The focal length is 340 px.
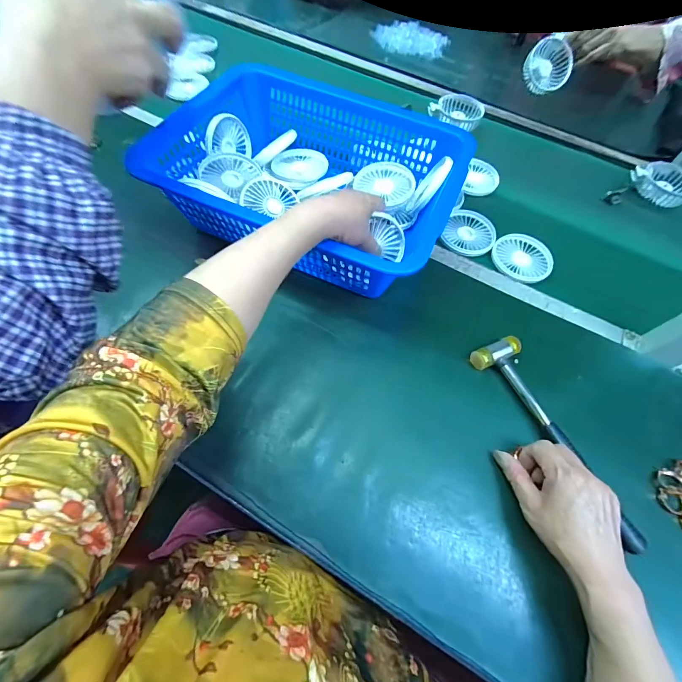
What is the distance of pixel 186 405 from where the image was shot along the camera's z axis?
248mm

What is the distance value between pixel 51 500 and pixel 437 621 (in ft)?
1.06

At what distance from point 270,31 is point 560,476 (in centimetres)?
107.1

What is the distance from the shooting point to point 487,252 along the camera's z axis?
1.686ft

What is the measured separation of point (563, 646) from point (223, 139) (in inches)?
27.99

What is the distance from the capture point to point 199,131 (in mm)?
472

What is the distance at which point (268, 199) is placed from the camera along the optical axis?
0.47m

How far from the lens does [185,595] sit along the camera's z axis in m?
0.19

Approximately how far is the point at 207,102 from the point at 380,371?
1.511 ft

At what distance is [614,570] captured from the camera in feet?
0.90

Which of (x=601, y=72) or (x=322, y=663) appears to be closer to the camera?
(x=322, y=663)

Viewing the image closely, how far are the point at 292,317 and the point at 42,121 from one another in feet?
0.89

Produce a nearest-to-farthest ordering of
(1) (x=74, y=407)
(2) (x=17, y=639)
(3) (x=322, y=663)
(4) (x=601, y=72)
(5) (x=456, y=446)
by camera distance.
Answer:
(2) (x=17, y=639)
(1) (x=74, y=407)
(3) (x=322, y=663)
(5) (x=456, y=446)
(4) (x=601, y=72)

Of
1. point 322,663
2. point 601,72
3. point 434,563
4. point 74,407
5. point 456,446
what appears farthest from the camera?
point 601,72

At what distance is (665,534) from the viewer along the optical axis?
35.9cm

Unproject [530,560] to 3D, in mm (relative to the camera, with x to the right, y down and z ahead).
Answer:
(185, 215, 330)

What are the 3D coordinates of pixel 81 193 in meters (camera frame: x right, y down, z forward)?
(-0.192, -0.109, 0.249)

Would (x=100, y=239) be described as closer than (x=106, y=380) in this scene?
No

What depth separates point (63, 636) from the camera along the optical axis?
0.13m

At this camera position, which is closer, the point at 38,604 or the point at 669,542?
the point at 38,604

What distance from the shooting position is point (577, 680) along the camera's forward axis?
284mm

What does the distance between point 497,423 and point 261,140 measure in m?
0.55

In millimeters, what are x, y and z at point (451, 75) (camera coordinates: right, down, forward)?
(248, -594, 754)
